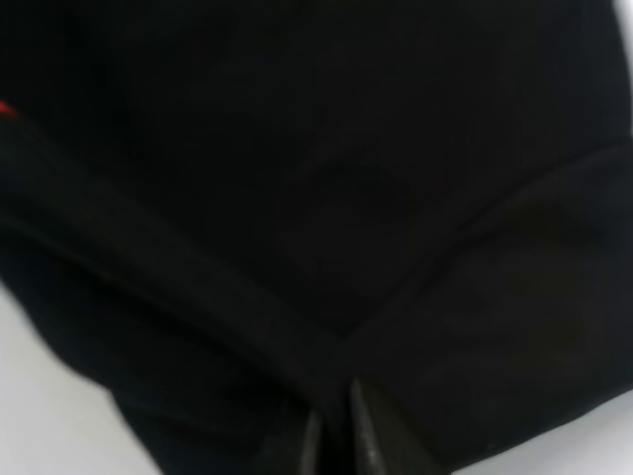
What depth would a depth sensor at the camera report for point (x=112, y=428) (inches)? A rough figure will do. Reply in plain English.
Depth: 8 inches.
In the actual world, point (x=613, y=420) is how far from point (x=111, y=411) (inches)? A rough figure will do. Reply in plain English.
7 inches
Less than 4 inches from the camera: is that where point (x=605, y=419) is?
no
